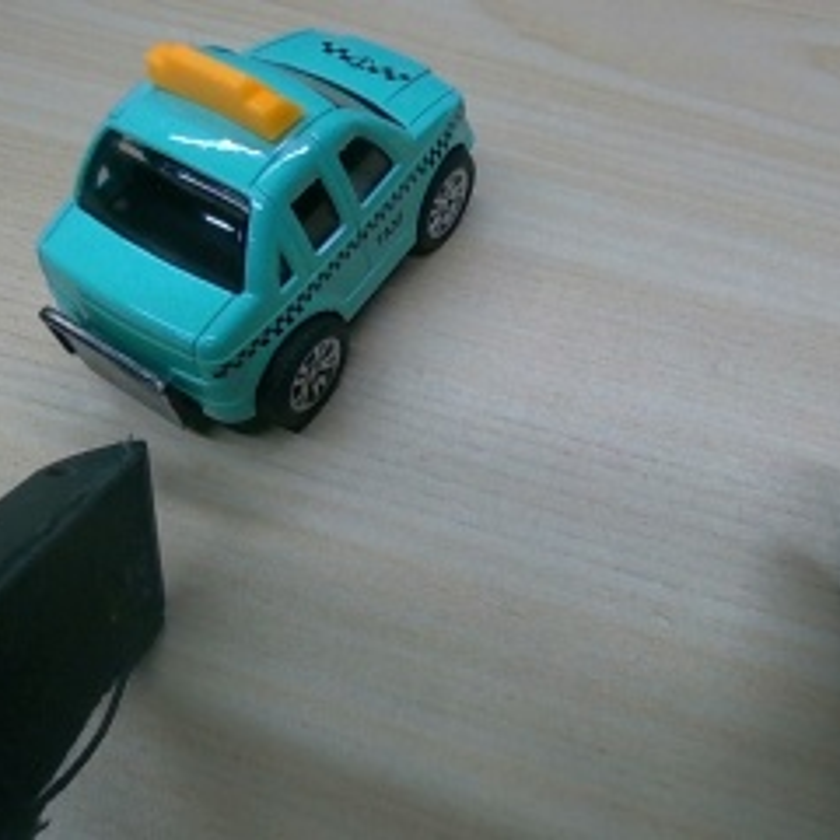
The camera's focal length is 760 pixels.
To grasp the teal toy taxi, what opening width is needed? Close to 41mm.
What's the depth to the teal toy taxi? 90mm, roughly.
